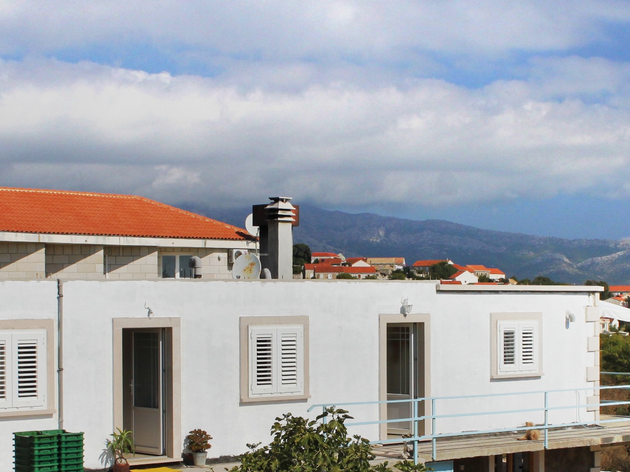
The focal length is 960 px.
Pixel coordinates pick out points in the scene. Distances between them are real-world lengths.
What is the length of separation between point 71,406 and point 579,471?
10.8m

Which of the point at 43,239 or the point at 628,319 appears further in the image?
the point at 43,239

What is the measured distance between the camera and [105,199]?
2969 centimetres

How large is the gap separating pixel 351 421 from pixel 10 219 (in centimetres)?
1375

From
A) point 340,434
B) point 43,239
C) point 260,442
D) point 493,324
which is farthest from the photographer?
point 43,239

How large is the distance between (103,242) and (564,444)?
15.1m

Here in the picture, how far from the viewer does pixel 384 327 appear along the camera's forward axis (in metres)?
17.4

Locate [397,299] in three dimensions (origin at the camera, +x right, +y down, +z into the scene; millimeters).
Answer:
(1509, 1171, 17526)

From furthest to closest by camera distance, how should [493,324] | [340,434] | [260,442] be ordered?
[493,324]
[260,442]
[340,434]

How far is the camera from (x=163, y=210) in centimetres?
3046

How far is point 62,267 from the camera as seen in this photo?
2784 centimetres

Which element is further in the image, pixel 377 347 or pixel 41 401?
pixel 377 347

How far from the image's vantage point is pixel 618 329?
68417 mm

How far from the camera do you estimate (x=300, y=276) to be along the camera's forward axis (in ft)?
79.8

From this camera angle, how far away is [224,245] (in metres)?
30.2

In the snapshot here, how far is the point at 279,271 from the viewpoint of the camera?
63.9ft

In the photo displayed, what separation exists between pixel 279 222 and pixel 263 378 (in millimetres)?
4109

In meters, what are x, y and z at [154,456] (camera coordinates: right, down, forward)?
(-2.61, 3.60, 15.65)

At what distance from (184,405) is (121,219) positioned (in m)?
14.0

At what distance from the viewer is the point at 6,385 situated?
14089mm

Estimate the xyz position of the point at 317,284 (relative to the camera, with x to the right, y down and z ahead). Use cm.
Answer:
(6, 85, 1687)

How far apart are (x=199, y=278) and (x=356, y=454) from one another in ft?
24.1

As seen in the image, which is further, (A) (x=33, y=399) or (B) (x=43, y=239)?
(B) (x=43, y=239)
